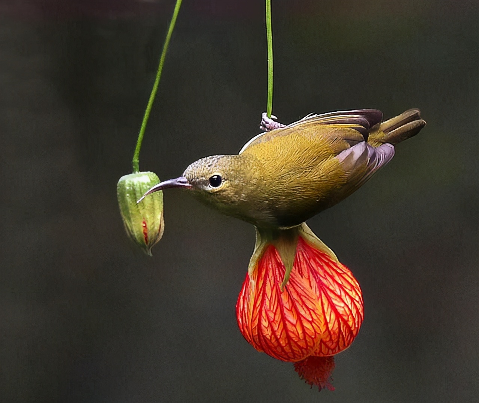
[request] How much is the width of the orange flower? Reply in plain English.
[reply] 1.6 in or so.
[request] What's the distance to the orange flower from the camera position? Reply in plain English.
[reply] That's 12.1 in.
